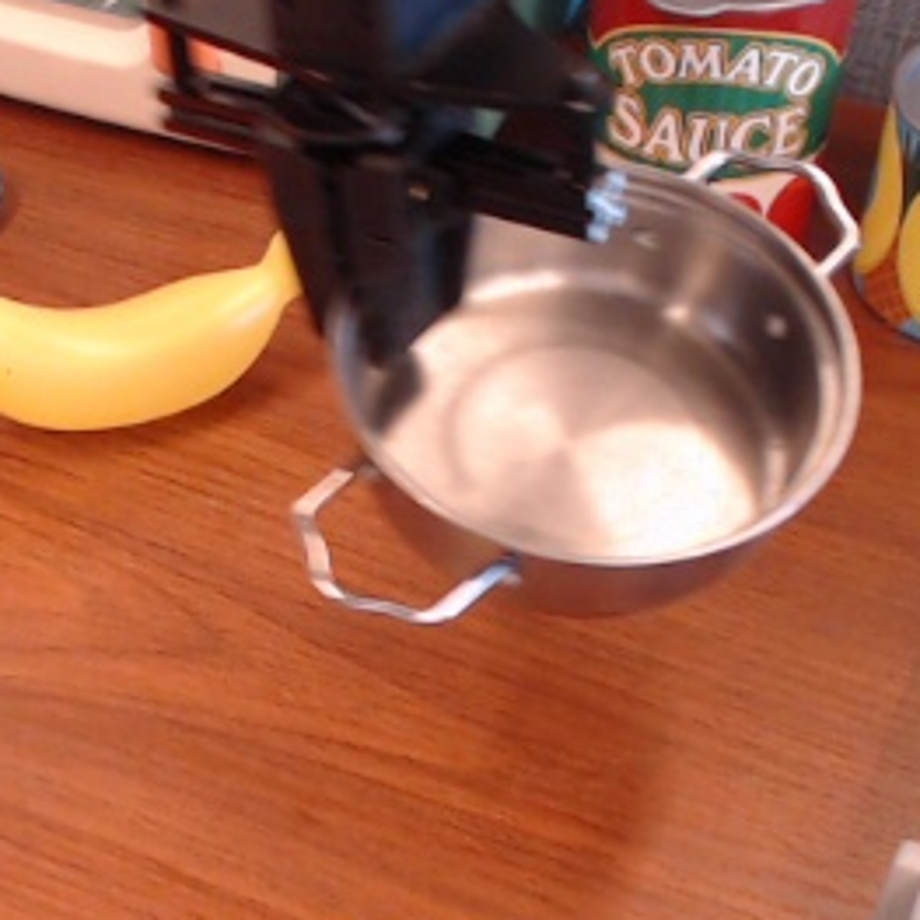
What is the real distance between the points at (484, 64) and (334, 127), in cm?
3.8
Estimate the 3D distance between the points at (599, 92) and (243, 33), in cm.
7.4
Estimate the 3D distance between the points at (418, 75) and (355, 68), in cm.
1.2
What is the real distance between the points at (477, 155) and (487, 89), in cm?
2.0
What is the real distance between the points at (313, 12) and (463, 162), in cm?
3.9
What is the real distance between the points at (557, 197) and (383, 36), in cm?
4.2
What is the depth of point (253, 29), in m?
0.404
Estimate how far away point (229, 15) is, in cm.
41.0
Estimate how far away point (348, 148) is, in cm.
40.8
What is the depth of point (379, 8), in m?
0.374
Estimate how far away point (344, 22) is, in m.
0.381
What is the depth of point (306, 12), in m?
0.385
